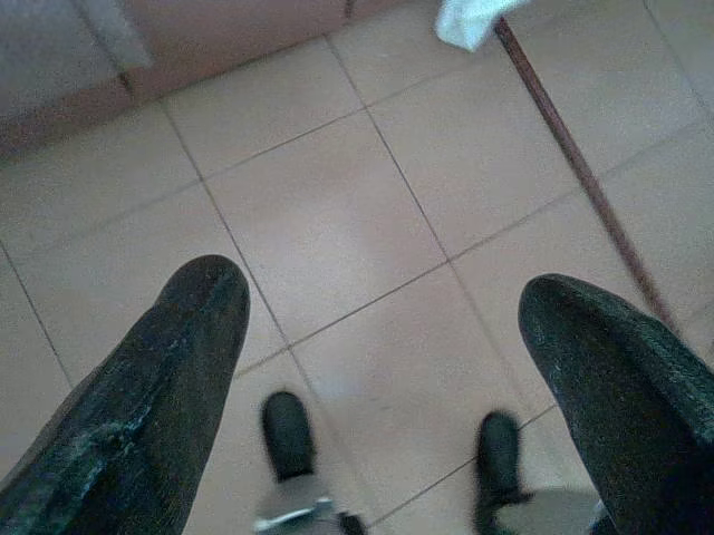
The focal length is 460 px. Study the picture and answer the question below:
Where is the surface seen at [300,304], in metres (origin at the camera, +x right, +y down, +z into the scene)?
(-0.090, 0.063, 0.695)

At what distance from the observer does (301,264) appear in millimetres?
705

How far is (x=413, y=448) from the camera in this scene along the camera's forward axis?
0.679 m

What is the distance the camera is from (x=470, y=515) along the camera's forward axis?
2.202ft

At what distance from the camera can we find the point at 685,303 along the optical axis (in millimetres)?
773

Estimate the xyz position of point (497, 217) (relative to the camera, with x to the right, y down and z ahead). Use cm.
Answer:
(23.2, -7.8, 75.4)

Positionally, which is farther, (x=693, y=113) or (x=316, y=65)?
(x=693, y=113)

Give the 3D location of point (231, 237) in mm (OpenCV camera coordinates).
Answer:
(-198, -41, 699)

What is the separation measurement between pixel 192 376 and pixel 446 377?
671 millimetres

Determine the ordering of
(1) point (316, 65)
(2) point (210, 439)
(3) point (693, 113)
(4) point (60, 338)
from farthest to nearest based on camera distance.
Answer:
(3) point (693, 113), (1) point (316, 65), (4) point (60, 338), (2) point (210, 439)

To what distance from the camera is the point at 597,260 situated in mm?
765

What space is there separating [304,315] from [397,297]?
0.493ft

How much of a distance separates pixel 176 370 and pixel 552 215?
0.794 m

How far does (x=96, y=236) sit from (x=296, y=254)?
0.981ft

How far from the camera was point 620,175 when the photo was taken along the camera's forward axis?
795mm

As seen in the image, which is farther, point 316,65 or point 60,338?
point 316,65

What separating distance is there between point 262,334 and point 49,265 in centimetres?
32.7

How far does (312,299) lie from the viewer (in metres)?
0.699

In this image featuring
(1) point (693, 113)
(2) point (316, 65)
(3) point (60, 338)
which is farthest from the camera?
(1) point (693, 113)

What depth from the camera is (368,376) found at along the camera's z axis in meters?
0.688

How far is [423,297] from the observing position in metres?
0.719

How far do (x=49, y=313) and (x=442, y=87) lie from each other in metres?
0.712

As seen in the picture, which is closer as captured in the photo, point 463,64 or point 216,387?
point 216,387
